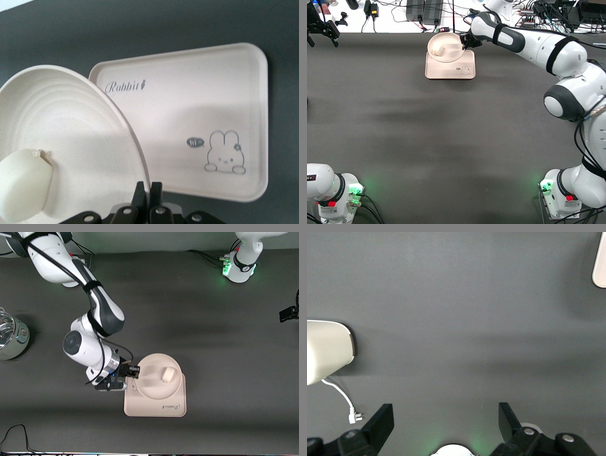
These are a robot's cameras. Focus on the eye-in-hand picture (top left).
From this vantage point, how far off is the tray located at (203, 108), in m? Looks like 0.329 m.
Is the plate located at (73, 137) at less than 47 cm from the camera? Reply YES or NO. YES
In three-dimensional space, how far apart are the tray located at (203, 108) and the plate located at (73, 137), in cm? 20.3 cm
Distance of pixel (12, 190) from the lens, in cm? Approximately 17.8 cm.
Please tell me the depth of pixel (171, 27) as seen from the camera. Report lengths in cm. About 35.3 cm.
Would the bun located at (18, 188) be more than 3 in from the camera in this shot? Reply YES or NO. YES
